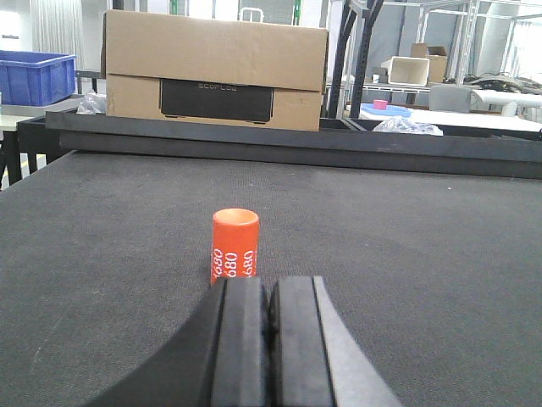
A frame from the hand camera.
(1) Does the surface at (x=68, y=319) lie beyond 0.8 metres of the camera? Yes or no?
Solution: No
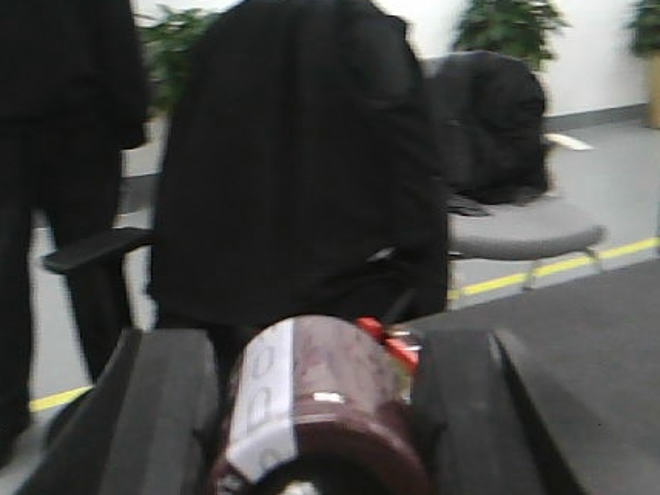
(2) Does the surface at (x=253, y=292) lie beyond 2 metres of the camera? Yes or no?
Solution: No
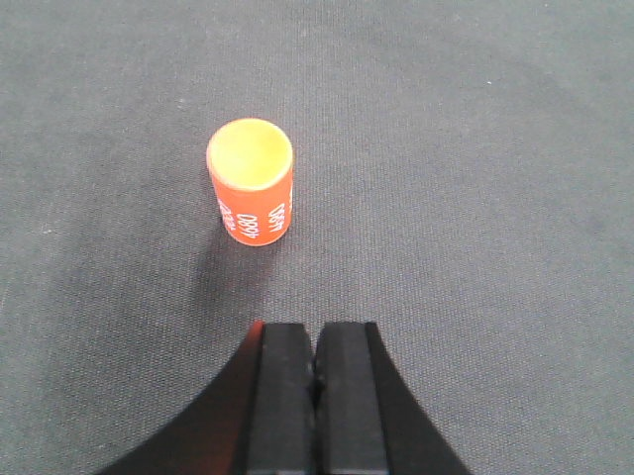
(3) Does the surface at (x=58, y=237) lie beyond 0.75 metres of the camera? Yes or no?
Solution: No
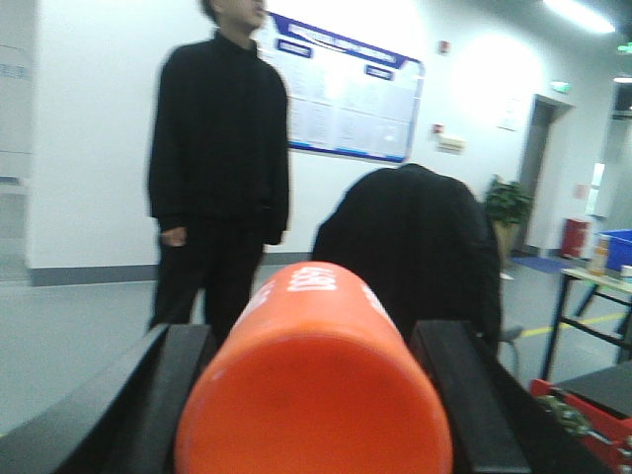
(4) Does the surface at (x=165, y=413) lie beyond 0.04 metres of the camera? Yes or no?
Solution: Yes
